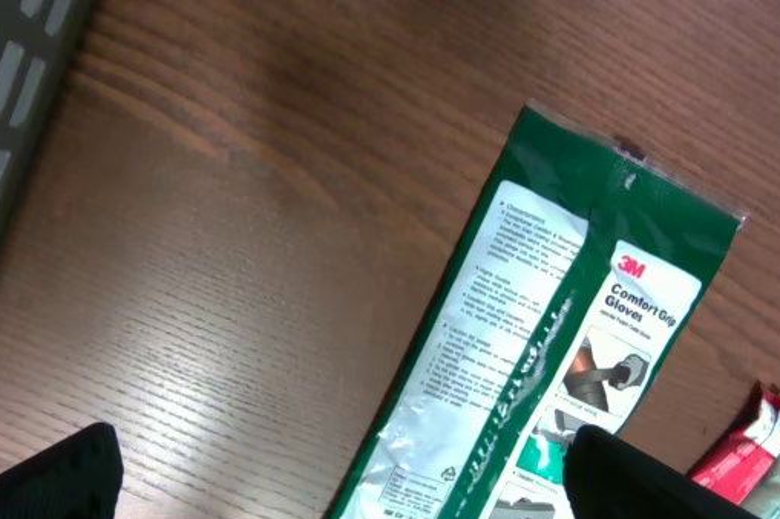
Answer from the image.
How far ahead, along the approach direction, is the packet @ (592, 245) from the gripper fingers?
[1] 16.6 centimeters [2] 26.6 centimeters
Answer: [1] 16.6 centimeters
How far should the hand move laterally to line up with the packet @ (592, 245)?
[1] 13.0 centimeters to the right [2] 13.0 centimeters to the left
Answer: [1] 13.0 centimeters to the right
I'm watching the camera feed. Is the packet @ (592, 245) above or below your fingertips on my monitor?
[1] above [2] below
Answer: [1] above
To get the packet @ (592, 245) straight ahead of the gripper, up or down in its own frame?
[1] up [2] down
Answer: [2] down
